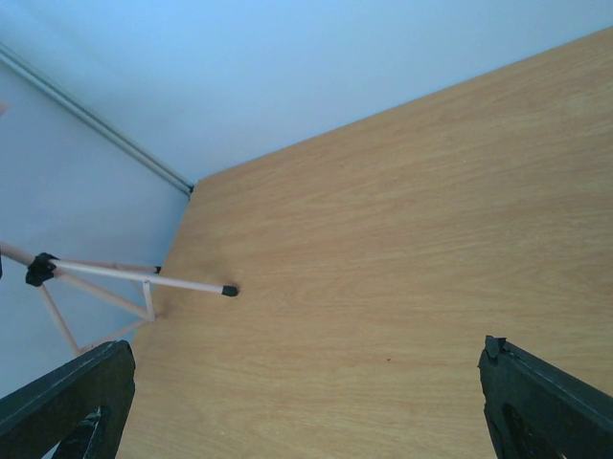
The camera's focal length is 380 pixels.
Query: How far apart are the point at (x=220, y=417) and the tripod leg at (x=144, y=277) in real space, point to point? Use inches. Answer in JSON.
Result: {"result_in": 10.4}
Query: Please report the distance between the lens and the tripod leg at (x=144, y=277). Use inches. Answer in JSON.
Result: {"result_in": 25.6}
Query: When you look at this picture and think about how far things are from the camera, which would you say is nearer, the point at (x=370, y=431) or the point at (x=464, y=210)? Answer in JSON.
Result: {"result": "point at (x=370, y=431)"}
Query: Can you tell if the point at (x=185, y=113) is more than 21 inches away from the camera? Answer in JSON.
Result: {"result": true}
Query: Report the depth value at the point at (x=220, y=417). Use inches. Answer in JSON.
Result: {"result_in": 22.3}
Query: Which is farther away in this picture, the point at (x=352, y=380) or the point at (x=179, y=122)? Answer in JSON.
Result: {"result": "point at (x=179, y=122)"}
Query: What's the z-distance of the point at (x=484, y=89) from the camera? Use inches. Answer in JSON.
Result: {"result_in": 22.9}
